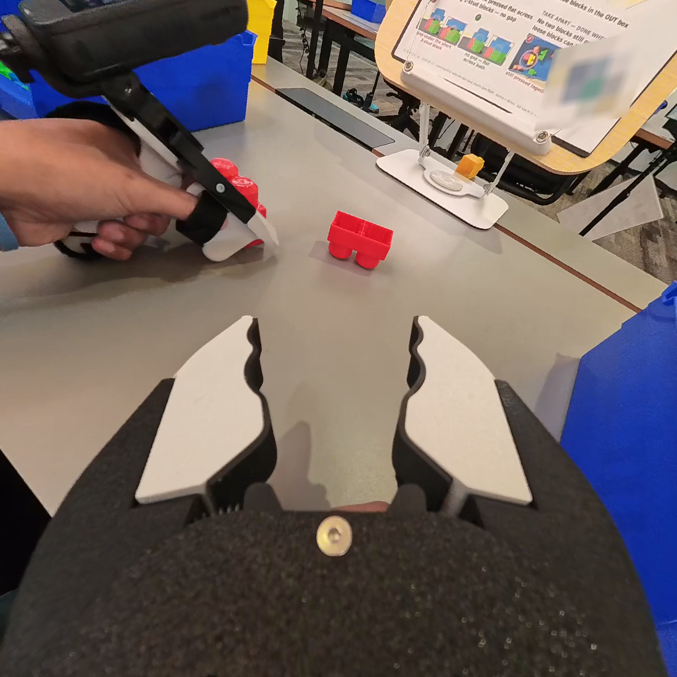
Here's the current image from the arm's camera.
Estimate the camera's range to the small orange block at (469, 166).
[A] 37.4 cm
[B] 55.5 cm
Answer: B
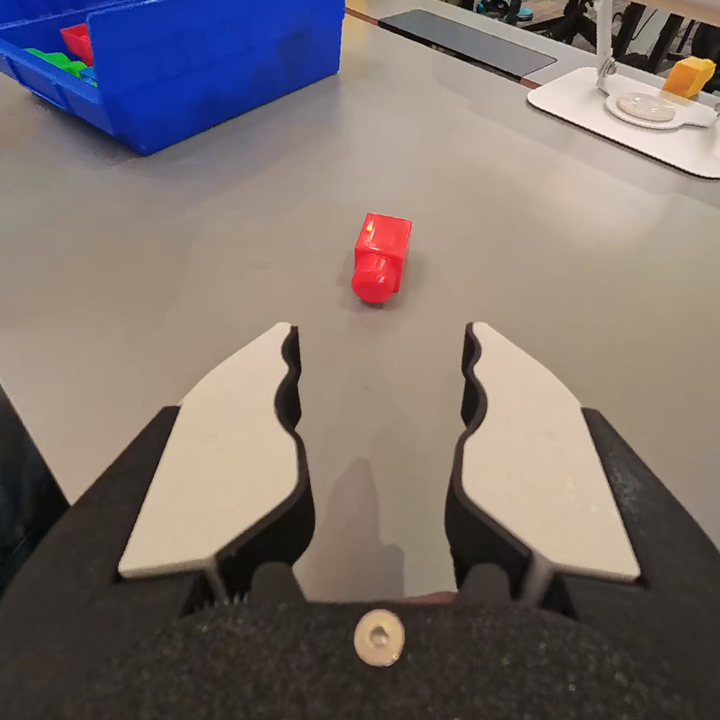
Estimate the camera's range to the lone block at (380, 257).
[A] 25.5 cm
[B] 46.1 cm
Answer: A
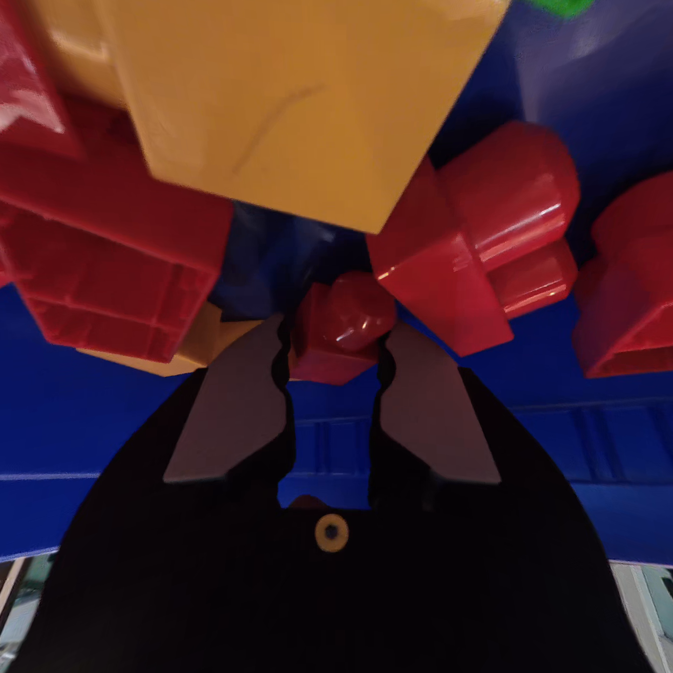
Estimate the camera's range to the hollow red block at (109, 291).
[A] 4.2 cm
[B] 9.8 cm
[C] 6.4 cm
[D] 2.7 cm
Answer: C
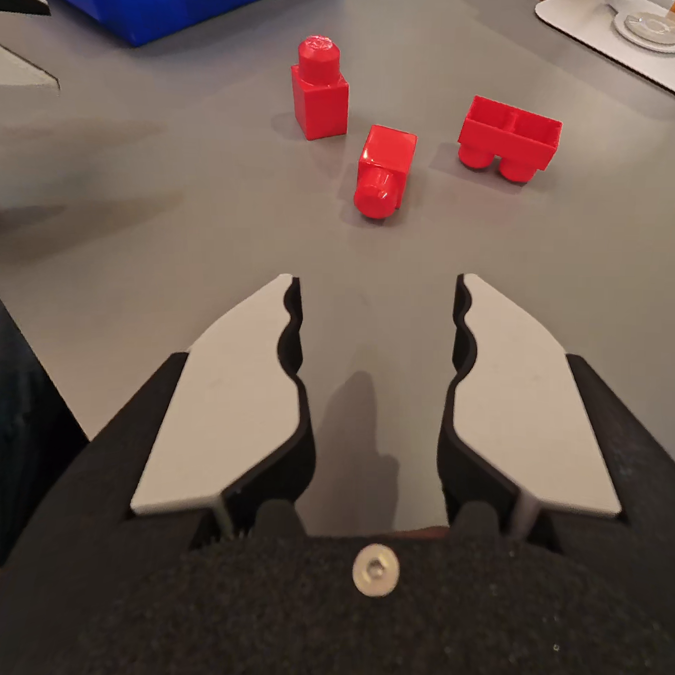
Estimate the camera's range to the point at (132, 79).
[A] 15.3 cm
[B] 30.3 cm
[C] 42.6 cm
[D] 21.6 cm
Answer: B
